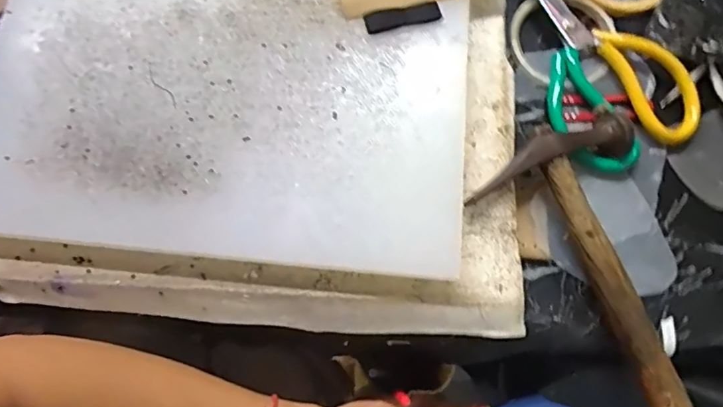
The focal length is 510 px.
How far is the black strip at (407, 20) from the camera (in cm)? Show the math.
Endpoints: (365, 25), (440, 9)
True size ≈ 5.7 cm
Size in pixels = sqrt((440 - 365)^2 + (25 - 9)^2) = 77 px
Distance from the camera = focal length * true size / size in pixels = 510 * 5.7 / 77 = 37.8 cm
